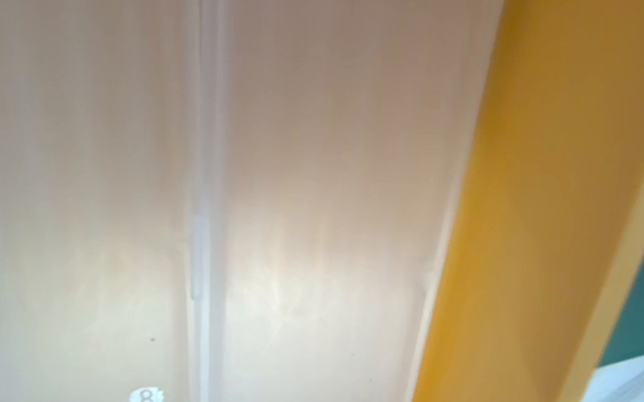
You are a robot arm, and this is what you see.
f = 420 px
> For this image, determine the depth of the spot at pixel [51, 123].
Approximately 11.9cm
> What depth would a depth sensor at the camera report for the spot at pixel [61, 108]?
Approximately 11.9cm
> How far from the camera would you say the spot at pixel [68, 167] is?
Approximately 12.4cm
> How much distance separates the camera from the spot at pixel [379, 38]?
Approximately 11.7cm
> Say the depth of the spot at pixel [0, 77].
Approximately 11.5cm
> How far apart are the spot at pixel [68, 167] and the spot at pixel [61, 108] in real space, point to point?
Approximately 1.6cm
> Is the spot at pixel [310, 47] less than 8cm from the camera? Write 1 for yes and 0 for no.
0
